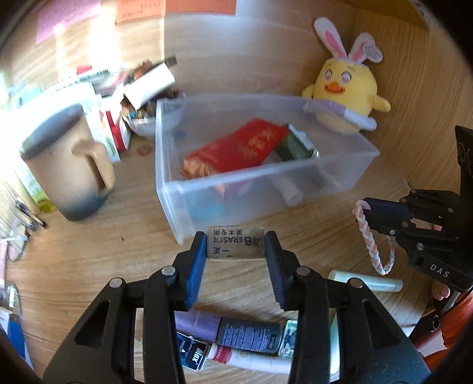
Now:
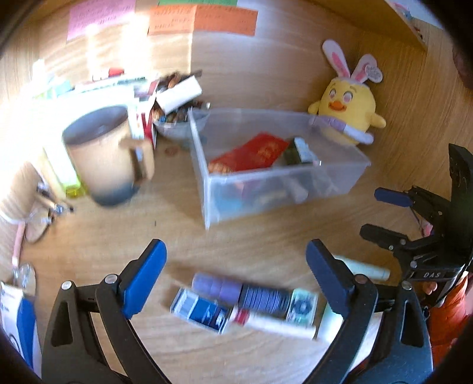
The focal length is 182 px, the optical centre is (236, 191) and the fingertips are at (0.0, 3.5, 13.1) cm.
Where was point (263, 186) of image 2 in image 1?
[249, 188]
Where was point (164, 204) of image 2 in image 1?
[133, 215]
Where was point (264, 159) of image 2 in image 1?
[256, 150]
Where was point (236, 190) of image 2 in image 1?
[216, 195]
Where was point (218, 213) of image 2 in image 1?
[192, 224]
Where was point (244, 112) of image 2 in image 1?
[228, 100]
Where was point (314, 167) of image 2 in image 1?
[309, 162]
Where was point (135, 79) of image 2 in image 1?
[97, 74]
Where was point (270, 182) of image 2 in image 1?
[257, 183]
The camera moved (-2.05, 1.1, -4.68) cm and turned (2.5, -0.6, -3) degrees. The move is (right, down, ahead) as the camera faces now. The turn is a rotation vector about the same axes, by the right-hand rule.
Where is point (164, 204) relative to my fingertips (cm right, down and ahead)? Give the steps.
Same point in image 1: (133, 215)
Lens distortion: too large to triangulate
Estimated depth ≈ 22.6 cm
Right of the camera ≈ -9.5 cm
Down from the camera ≈ 1.8 cm
From the fingertips = (right, down, depth) − fingertips = (-9.5, 1.8, 22.6) − (0.0, 3.5, 13.1) = (-9.5, -1.7, 9.5) cm
Between the fingers? no
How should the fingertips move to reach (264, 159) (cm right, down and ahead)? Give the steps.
Same point in image 1: (256, 150)
Lens distortion: small
With the camera's turn undone = (256, 150) rotated by (-2.5, 0.6, 3) degrees = (260, 159)
Disparity in x = 260 − 264 = -4 px, too small to triangulate
Estimated depth ≈ 23.8 cm
Right of the camera ≈ 3.8 cm
Down from the camera ≈ -4.3 cm
From the fingertips = (right, down, depth) − fingertips = (3.8, -4.3, 23.8) − (0.0, 3.5, 13.1) = (3.8, -7.8, 10.7) cm
Between the fingers? no
